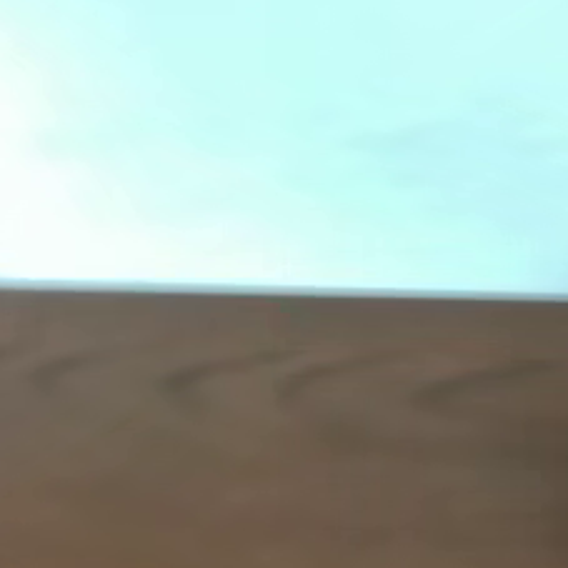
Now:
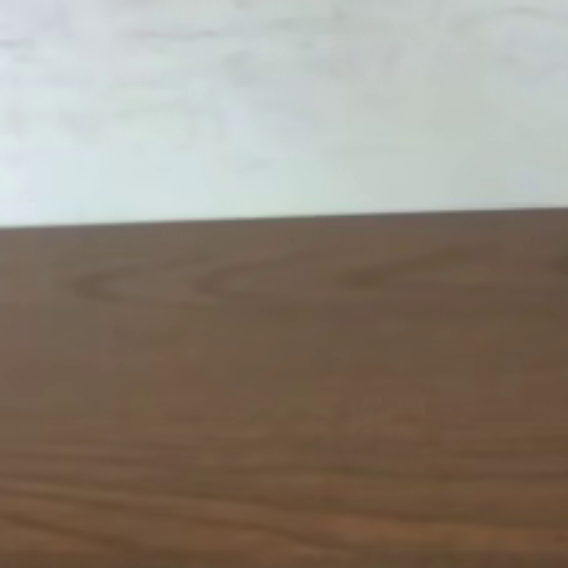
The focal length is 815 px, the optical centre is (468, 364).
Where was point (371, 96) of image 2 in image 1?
[434, 213]
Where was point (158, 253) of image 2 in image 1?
[236, 348]
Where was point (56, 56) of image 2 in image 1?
[127, 168]
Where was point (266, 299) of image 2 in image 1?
[342, 427]
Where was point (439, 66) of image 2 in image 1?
[501, 192]
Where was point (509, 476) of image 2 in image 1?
out of view
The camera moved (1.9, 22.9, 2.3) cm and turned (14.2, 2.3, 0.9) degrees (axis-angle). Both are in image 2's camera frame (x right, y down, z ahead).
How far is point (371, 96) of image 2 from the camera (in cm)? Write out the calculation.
Match in image 1: (434, 213)
Lens distortion: small
Corrected for the turn = (434, 213) rotated by (-14.2, -2.3, -0.9) degrees = (401, 417)
Disparity in y = 417 - 96 = 321 px
Pixels from centre = 417 - 364 = 53 px
Depth = (focal length * move down - pixels from centre * move ahead) / disparity = (815 * 22.9 - 53 * 2.3) / 321 = (18663.5 - 121.9) / 321 = 18541.6 / 321 = 57.8 cm
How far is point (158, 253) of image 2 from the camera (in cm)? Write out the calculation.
Match in image 1: (236, 348)
Lens distortion: small
Corrected for the turn = (236, 348) rotated by (-14.2, -2.3, -0.9) degrees = (195, 559)
Disparity in y = 559 - 253 = 306 px
Pixels from centre = 559 - 364 = 195 px
Depth = (focal length * move down - pixels from centre * move ahead) / disparity = (815 * 22.9 - 195 * 2.3) / 306 = (18663.5 - 448.5) / 306 = 18215 / 306 = 59.5 cm
